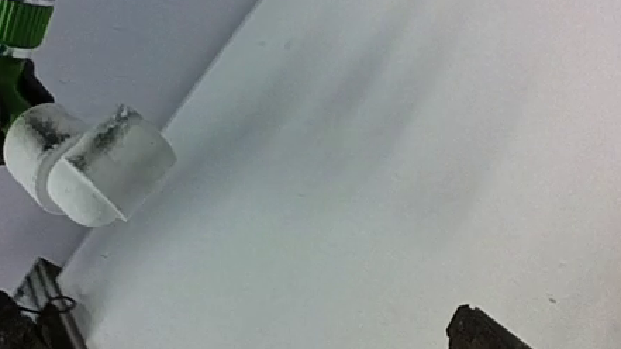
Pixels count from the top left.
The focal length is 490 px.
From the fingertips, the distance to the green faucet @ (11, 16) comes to nineteen centimetres.
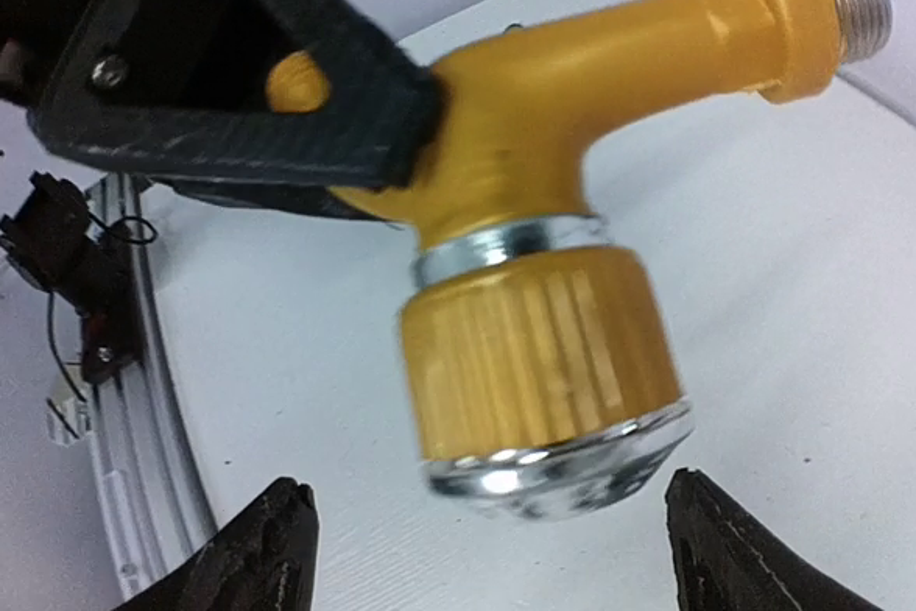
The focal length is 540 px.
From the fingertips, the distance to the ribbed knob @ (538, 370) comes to five centimetres.
